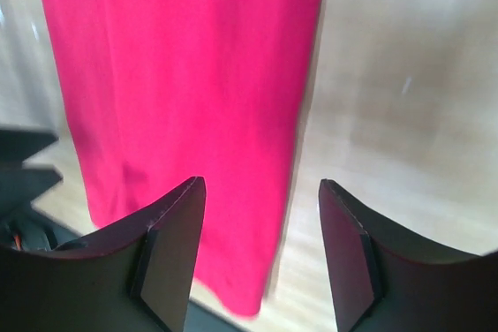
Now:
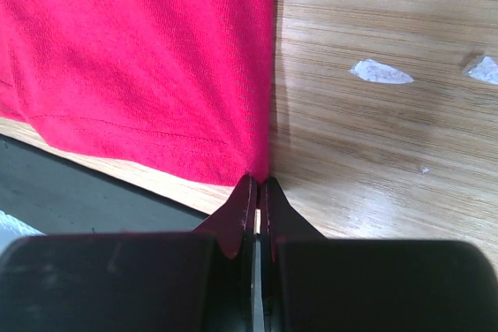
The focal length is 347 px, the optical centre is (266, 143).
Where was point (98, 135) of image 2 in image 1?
hidden
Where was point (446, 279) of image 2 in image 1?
on the gripper
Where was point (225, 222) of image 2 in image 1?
on the gripper
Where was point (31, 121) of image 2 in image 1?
hidden
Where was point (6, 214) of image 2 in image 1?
hidden
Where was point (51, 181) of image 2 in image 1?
hidden
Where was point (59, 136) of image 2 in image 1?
hidden
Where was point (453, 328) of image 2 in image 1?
on the gripper
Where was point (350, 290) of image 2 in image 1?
on the gripper
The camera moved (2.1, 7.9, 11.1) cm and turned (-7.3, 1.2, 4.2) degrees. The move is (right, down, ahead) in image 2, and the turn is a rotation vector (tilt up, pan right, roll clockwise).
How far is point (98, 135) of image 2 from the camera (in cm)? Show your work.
Match in image 1: hidden, so can't triangulate
Depth by eye ≈ 17.8 cm
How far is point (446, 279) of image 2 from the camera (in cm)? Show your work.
Match in image 1: it moves with the camera, so can't triangulate
Depth by eye ≈ 3.2 cm
